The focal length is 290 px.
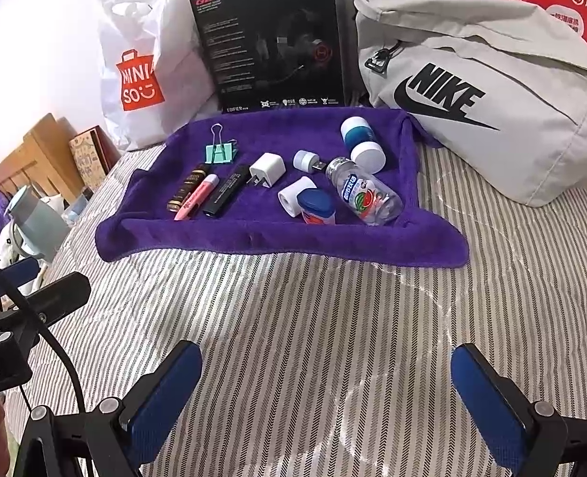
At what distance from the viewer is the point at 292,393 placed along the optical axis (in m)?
0.190

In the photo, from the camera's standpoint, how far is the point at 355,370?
0.630ft

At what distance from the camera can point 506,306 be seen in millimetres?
189

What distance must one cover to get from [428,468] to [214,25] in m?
0.554

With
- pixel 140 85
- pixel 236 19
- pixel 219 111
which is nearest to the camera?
pixel 236 19

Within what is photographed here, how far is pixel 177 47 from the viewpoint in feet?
1.127

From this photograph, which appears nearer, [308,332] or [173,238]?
[308,332]

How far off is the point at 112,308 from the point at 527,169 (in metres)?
0.460

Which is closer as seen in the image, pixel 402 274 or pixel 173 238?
pixel 402 274

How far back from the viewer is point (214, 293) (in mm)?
259

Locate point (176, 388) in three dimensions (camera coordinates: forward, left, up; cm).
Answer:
(8.6, 4.2, -5.1)

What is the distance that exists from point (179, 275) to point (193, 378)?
0.655 feet

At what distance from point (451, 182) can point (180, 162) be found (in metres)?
0.358

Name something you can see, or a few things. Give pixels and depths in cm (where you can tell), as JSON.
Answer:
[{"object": "small USB light", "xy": [306, 161], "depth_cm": 31.2}, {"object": "blue-lidded jar", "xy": [319, 213], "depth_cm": 24.9}, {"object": "blue-and-white tube", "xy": [356, 131], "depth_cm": 30.9}, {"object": "clear bottle", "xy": [364, 191]}, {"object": "red paper bag", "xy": [573, 7]}, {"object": "purple towel", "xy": [274, 236], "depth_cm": 24.6}]

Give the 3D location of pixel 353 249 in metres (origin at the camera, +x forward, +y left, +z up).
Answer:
(0.236, -0.049, -0.009)

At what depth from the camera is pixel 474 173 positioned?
0.288 meters

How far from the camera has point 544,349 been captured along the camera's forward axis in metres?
0.156

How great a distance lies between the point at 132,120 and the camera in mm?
419
